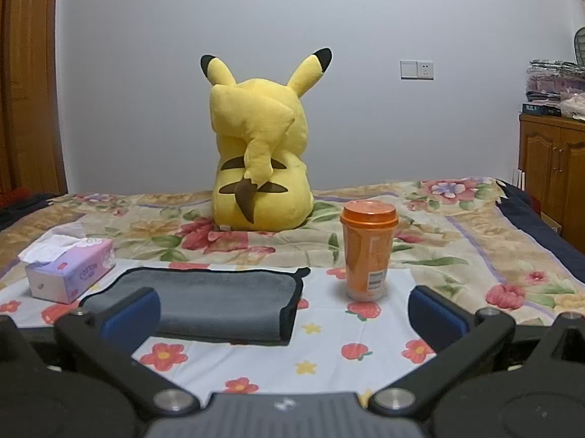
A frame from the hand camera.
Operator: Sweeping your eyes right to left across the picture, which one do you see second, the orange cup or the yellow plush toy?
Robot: the yellow plush toy
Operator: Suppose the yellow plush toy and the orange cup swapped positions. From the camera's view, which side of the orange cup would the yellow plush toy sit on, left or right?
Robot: right
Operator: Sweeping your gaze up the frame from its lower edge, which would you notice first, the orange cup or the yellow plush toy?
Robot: the orange cup
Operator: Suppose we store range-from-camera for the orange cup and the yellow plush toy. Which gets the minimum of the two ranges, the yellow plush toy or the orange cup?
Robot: the orange cup
